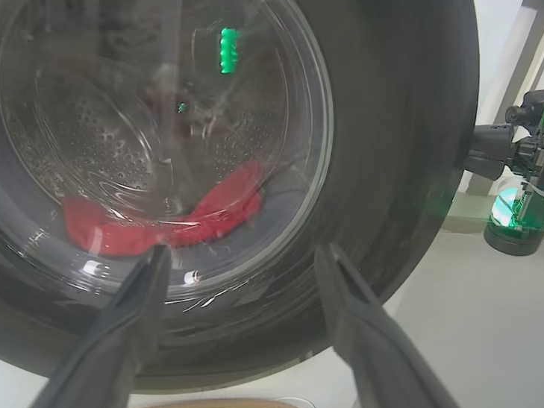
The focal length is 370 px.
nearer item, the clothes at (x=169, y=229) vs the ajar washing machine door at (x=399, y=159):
the ajar washing machine door
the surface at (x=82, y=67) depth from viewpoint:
29 centimetres
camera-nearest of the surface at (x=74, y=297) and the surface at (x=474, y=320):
the surface at (x=74, y=297)
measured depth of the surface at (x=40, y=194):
35 centimetres
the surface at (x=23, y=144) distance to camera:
31 centimetres
